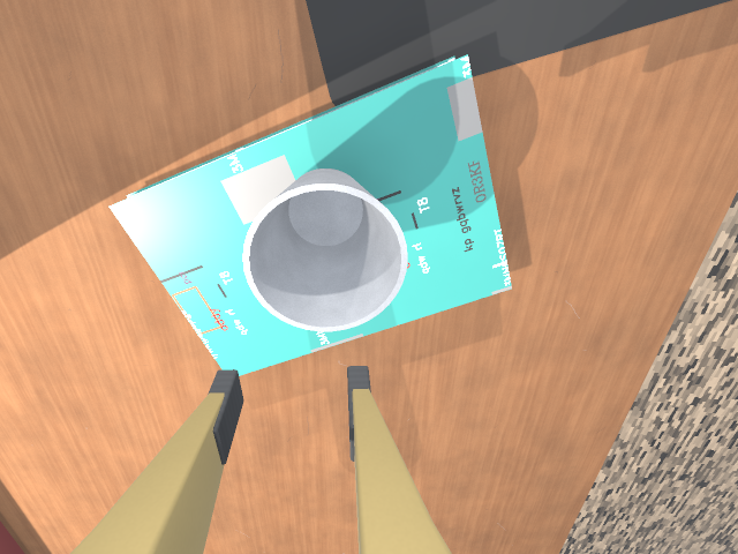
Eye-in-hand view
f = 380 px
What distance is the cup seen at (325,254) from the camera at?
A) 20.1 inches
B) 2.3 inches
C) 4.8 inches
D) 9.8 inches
D

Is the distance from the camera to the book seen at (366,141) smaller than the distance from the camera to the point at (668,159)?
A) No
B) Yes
B

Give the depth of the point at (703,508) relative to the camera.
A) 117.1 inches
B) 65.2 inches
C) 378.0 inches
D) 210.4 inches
B

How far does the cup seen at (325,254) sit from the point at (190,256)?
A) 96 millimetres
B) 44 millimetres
A

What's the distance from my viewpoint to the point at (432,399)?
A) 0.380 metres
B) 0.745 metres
A

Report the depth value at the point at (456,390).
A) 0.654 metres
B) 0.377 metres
B

